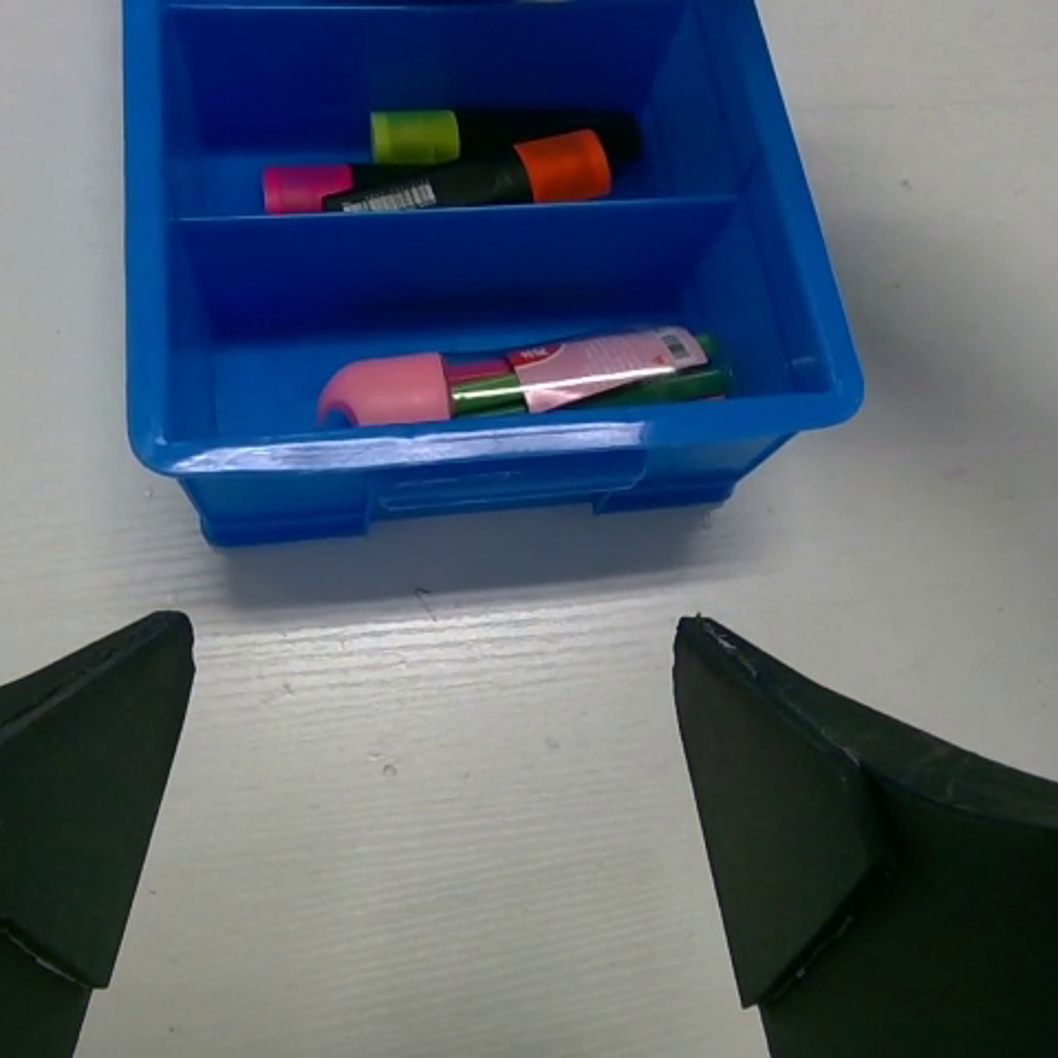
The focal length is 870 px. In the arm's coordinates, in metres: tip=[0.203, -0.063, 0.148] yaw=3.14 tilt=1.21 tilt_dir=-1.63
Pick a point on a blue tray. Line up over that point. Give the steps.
Blue tray: at (252, 303)
Where the gripper would land: (387, 726)
Offset right in the image ≈ -0.052 m
Offset up in the image ≈ 0.141 m
Image right, in the arm's axes = (cos(yaw), sin(yaw)) = (cos(3.14), sin(3.14)) = (-1.000, 0.002)
Image up, in the arm's axes = (-sin(yaw), cos(yaw)) = (-0.002, -1.000)
Move = offset right × image right + offset up × image up = -0.052 × (-1.000, 0.002) + 0.141 × (-0.002, -1.000) = (0.052, -0.141) m
New position = tip + move = (0.203, -0.063) + (0.052, -0.141) = (0.255, -0.204) m
Length of the move = √(0.052² + (-0.141)²) = 0.150 m
Lined up already (within 0.02 m)? 0.150 ≥ 0.02, so no
